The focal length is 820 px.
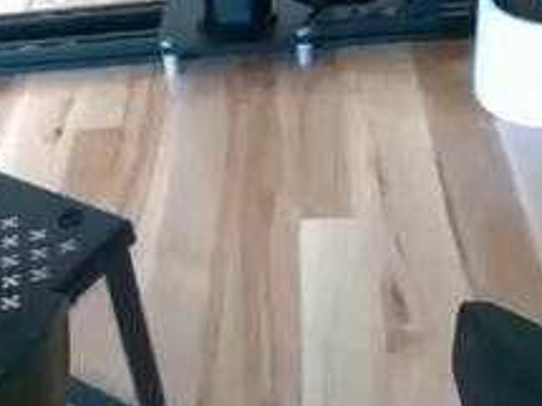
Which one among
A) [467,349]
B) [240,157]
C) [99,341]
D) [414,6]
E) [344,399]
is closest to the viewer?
[467,349]

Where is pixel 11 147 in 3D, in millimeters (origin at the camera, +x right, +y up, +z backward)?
(-197, 42, -603)

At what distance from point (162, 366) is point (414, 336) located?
0.439ft

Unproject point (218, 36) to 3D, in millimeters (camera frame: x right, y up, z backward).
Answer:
(-44, 134, -658)

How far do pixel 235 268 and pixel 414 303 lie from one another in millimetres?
105

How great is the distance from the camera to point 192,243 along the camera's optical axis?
0.506 m

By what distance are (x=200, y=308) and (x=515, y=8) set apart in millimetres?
292

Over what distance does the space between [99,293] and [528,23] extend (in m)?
0.312

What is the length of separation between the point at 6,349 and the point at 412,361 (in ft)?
1.175

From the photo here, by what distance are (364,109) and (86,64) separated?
0.243 m

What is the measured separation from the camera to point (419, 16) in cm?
66.0

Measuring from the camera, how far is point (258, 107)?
2.022ft

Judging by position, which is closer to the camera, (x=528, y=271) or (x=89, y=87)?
(x=528, y=271)

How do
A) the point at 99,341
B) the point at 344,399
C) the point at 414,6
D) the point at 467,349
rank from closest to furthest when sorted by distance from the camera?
the point at 467,349 → the point at 344,399 → the point at 99,341 → the point at 414,6

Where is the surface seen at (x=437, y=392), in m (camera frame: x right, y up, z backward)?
(0.080, -0.093, -0.409)

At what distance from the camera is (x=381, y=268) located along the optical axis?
1.562 ft

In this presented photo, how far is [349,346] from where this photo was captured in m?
0.433

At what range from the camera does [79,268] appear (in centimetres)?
29.7

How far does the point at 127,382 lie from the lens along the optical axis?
425 millimetres

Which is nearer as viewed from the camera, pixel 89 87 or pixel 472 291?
pixel 472 291

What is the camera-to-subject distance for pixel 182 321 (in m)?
0.456

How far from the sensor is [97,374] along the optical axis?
43.1 centimetres

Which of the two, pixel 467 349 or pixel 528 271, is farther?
pixel 528 271
